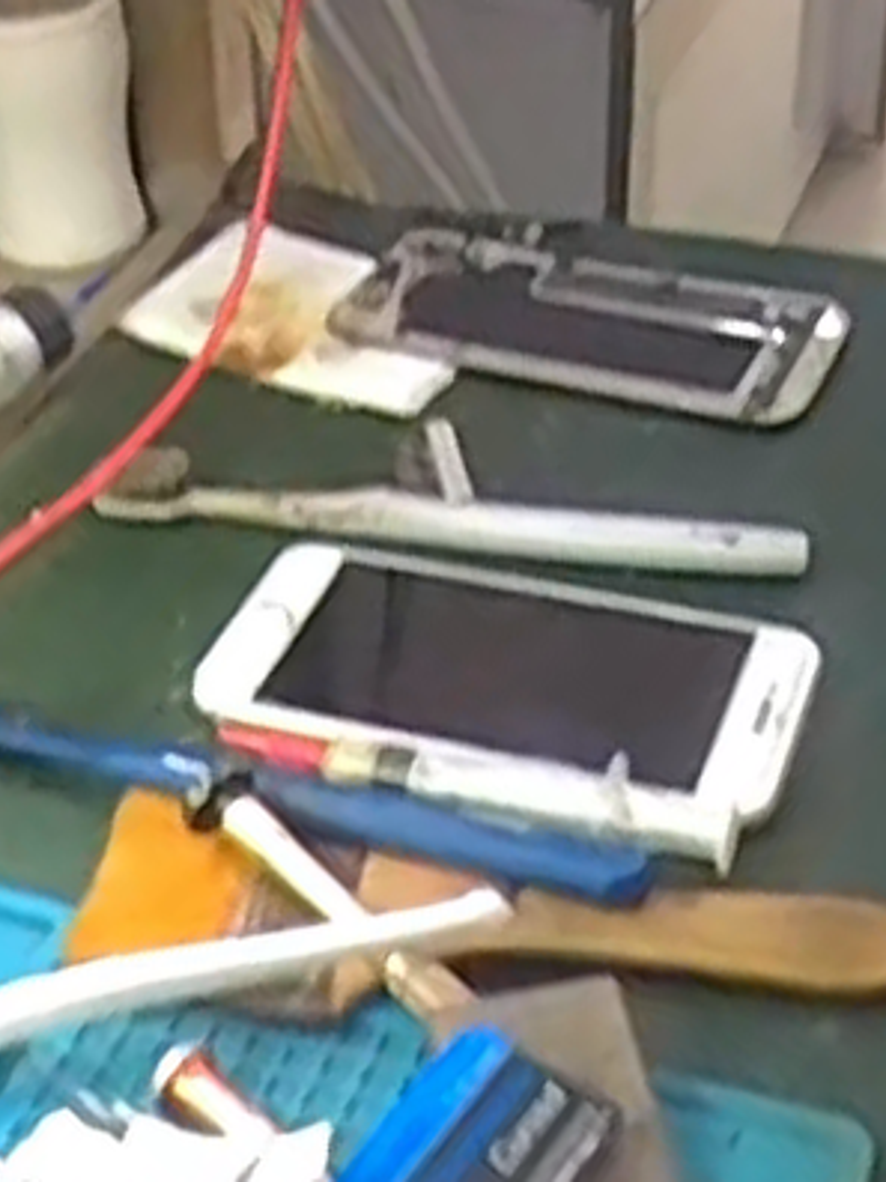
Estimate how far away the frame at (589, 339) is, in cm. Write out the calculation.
Endpoints: (353, 288), (832, 373)
Real size ≈ 14.8 cm
Apparent size = √((832 - 353)² + (373 - 288)²) = 486 px
Focal length ≈ 2030 px
Depth = focal length · real size / apparent size = 2030 · 14.8 / 486 = 61.8 cm
